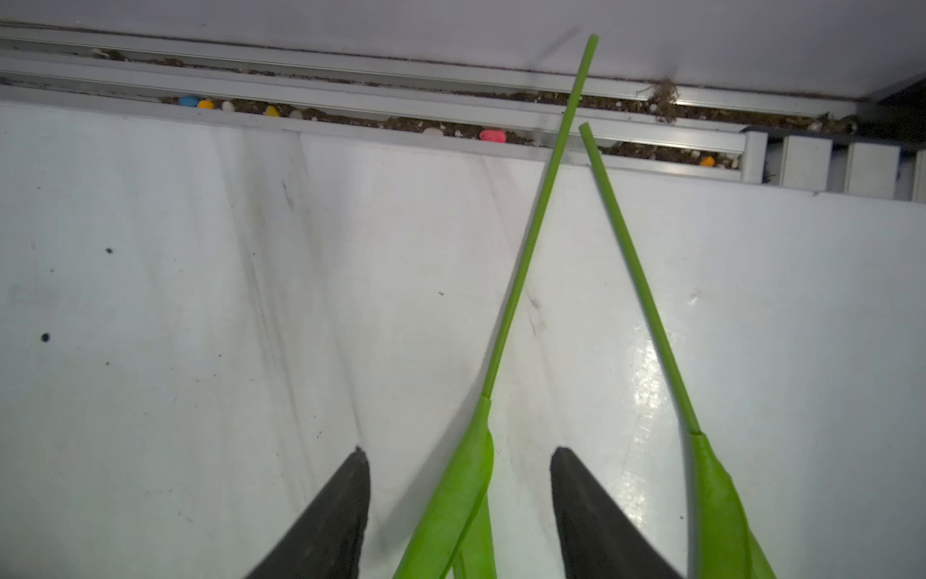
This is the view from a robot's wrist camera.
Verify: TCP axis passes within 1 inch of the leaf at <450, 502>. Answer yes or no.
no

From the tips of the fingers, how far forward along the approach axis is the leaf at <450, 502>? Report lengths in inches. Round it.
1 inch

